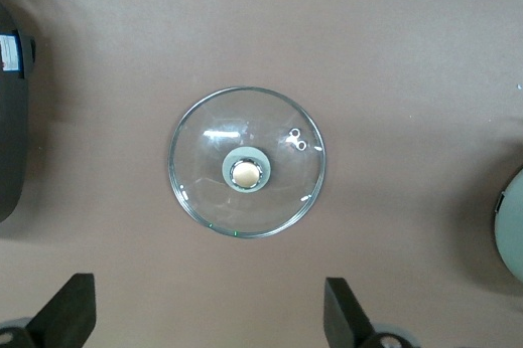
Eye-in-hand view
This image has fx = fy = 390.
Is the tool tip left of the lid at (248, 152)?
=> yes
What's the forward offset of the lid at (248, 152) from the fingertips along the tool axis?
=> about 0.415 meters
